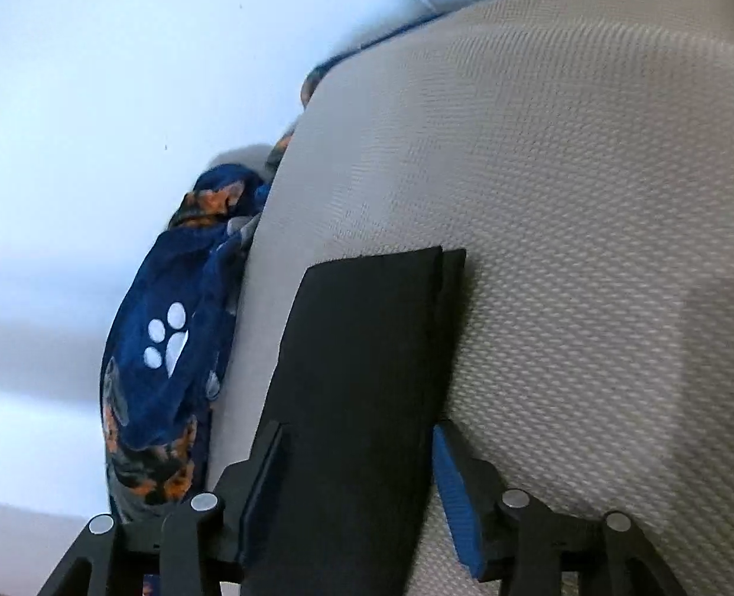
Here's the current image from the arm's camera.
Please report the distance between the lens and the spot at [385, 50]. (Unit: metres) 0.206
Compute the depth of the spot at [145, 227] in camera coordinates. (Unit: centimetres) 38.5
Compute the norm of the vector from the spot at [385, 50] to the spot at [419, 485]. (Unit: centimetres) 25.1
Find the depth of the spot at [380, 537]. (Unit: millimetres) 108
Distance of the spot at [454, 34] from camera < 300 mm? Yes
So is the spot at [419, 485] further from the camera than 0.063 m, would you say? Yes
